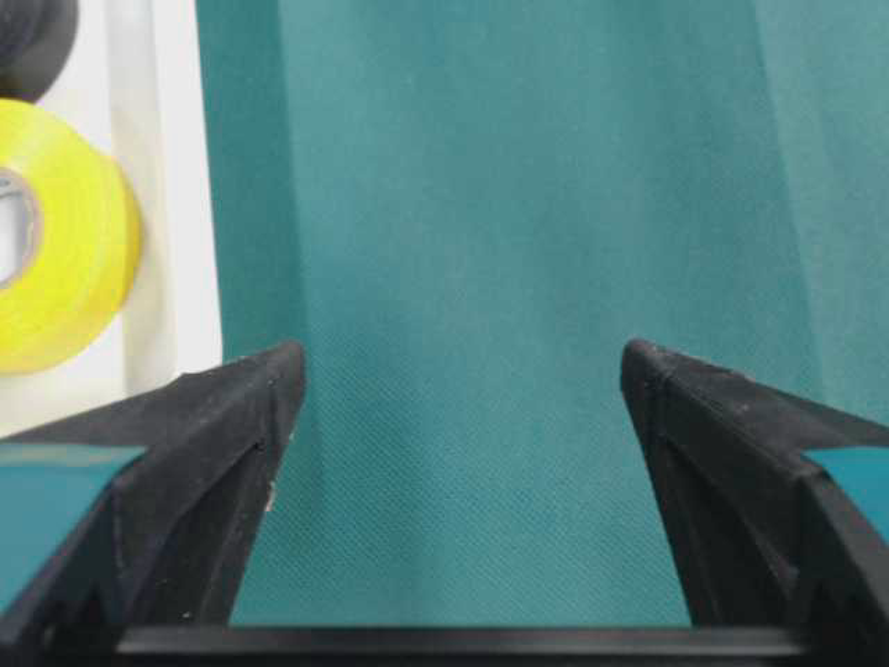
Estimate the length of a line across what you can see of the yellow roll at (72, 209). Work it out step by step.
True span ≈ 6.4 cm
Edge pixels: (72, 128), (72, 357)
Span in the image = 357 - 128 = 229 px
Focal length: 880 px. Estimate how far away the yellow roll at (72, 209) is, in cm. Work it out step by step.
Depth = focal length × true span / span in the image = 880 × 6.4 / 229 = 24.6 cm
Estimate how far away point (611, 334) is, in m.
0.239
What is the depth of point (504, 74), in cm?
25.6
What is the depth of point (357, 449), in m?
0.241
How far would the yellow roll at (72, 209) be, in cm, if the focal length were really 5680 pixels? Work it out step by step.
Depth = focal length × true span / span in the image = 5680 × 6.4 / 229 = 158.7 cm
